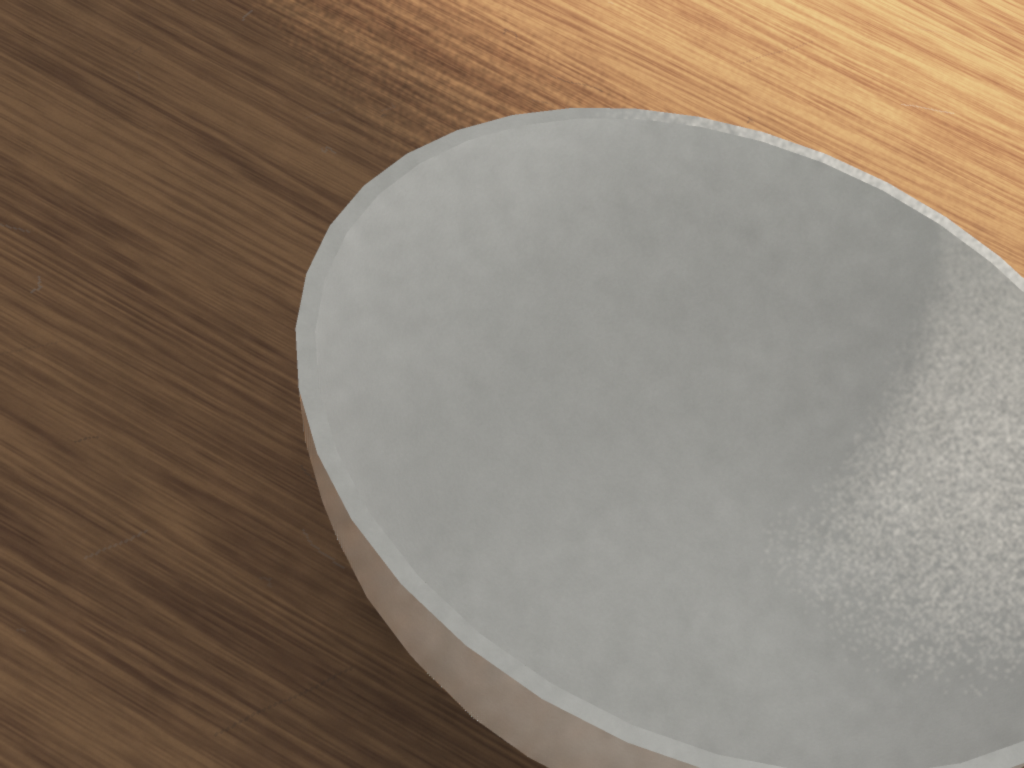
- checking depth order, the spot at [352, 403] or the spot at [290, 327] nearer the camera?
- The spot at [352, 403].
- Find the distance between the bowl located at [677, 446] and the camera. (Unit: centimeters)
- 35.8 centimeters.
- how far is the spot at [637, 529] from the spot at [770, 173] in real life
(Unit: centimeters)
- 7.1 centimeters.
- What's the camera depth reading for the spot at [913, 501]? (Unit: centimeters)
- 34.6 centimeters.
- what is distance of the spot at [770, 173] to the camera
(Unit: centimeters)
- 35.2 centimeters.
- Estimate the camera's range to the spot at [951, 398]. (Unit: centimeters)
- 34.7 centimeters.
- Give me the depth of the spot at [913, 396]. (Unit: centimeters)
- 35.1 centimeters.
